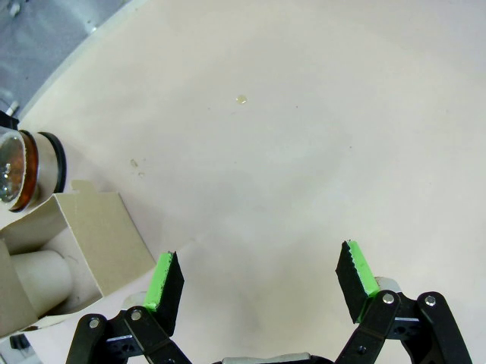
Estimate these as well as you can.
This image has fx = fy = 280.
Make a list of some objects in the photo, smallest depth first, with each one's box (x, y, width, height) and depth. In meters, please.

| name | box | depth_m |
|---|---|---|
| open cardboard box | [0, 180, 155, 157] | 0.185 |
| glass jar | [0, 127, 39, 85] | 0.207 |
| white cylinder | [11, 250, 62, 67] | 0.220 |
| white cylinder | [30, 133, 29, 74] | 0.242 |

